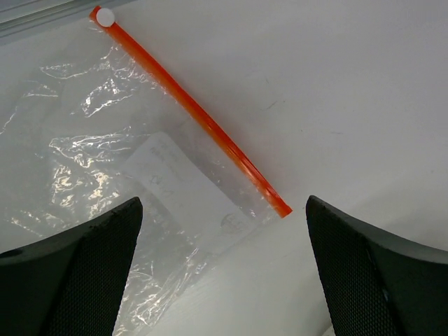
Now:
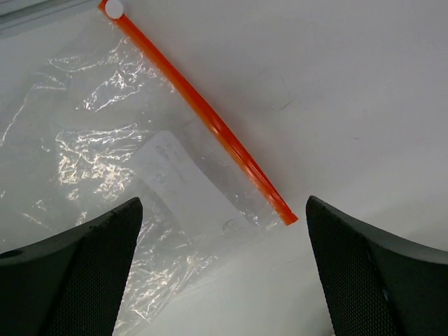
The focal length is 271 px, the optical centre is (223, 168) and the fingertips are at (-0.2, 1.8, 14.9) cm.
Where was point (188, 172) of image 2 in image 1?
[185, 172]
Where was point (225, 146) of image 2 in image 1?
[220, 144]
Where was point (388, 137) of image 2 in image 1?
[367, 131]
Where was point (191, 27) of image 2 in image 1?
[179, 34]
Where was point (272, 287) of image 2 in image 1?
[272, 281]
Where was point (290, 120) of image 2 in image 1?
[277, 118]
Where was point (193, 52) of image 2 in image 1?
[182, 57]
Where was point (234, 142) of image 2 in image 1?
[228, 140]
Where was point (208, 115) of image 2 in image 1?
[201, 115]
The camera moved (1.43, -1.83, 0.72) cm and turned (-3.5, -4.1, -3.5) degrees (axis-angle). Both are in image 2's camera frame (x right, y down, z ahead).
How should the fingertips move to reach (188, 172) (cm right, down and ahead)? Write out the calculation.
In image 1: (185, 172)
Lens distortion: small
Without the rotation = (185, 172) rotated by (3.5, 4.1, 3.5) degrees = (205, 154)
Disparity in y = 154 - 172 = -18 px
Pixels from centre = 154 - 168 = -14 px
Depth = (focal length * move down - pixels from centre * move ahead) / disparity = (271 * (-1.83) - (-14) * 0.72) / (-18) = (-495.93 - (-10.08)) / (-18) = -485.85 / (-18) = 27.0 cm
Right of the camera = (x - centre x) * depth / focal length = (188 - 223) * 27.0 / 271 = -3.5 cm
Down from the camera = (y - centre y) * depth / focal length = (172 - 168) * 27.0 / 271 = 0.4 cm
Offset = (right, down, depth) - fingertips = (-3.5, 0.4, 27.0) - (-0.2, 1.8, 14.9) = (-3.3, -1.4, 12.1) cm
If I closed now, would that point be between the fingertips? no
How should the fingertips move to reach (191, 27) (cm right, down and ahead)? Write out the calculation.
In image 1: (179, 34)
Lens distortion: small
Without the rotation = (179, 34) rotated by (3.5, 4.1, 3.5) degrees = (207, 12)
Disparity in x = 207 - 191 = 16 px
Pixels from centre = 207 - 223 = -16 px
Depth = (focal length * move right - pixels from centre * move ahead) / disparity = (271 * 1.43 - (-16) * 0.72) / 16 = (387.53 - (-11.52)) / 16 = 399.05 / 16 = 24.9 cm
Right of the camera = (x - centre x) * depth / focal length = (191 - 223) * 24.9 / 271 = -2.9 cm
Down from the camera = (y - centre y) * depth / focal length = (27 - 168) * 24.9 / 271 = -13.0 cm
Offset = (right, down, depth) - fingertips = (-2.9, -13.0, 24.9) - (-0.2, 1.8, 14.9) = (-2.7, -14.8, 10.0) cm
If I closed now, would that point be between the fingertips? no
